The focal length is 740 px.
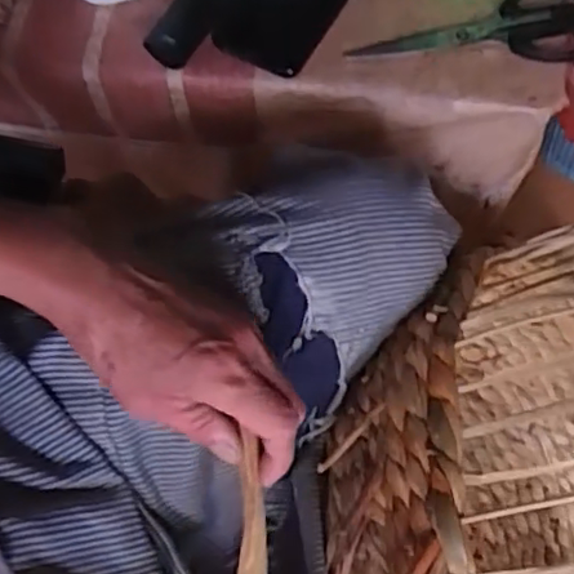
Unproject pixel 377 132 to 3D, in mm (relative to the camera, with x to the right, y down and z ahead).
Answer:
(78, -128, 626)

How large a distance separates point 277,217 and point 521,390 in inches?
17.16

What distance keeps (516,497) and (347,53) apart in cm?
51.7

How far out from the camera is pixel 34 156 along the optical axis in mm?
443

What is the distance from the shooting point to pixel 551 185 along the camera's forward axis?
1.01 m

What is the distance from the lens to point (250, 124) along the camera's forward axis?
0.65 metres

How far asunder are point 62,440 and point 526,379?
0.52m

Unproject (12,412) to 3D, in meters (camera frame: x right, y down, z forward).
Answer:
(-0.160, 0.075, 0.448)

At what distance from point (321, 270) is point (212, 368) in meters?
0.12

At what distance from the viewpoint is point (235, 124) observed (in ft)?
2.14

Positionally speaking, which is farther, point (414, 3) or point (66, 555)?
point (414, 3)

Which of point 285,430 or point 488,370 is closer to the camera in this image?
point 285,430

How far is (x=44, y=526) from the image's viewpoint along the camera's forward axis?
16.16 inches

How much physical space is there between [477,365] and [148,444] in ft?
1.30

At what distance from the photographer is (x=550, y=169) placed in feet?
3.29

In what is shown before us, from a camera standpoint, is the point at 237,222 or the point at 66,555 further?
the point at 237,222

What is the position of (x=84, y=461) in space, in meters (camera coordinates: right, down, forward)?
(-0.119, 0.105, 0.447)

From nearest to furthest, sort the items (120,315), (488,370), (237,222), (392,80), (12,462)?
(120,315)
(12,462)
(237,222)
(392,80)
(488,370)

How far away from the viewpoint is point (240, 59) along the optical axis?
1.992 feet

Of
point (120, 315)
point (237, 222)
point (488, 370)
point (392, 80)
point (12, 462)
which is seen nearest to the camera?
point (120, 315)

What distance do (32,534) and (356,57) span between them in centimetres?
41.4

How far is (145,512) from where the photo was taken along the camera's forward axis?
46.8 cm

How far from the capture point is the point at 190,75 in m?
0.60
